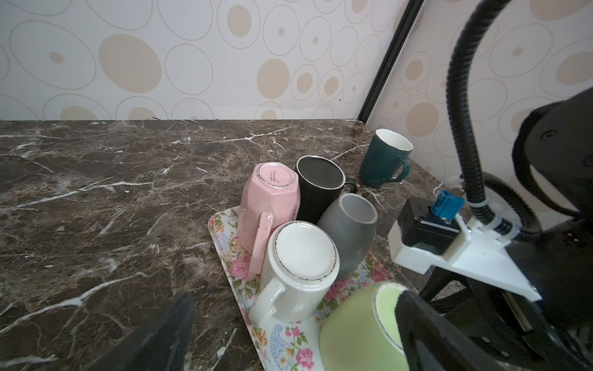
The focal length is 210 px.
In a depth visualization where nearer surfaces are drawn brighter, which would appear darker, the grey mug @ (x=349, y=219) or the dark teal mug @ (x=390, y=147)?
the dark teal mug
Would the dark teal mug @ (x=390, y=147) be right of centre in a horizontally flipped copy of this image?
no
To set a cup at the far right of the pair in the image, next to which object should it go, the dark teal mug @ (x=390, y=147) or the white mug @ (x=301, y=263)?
the dark teal mug
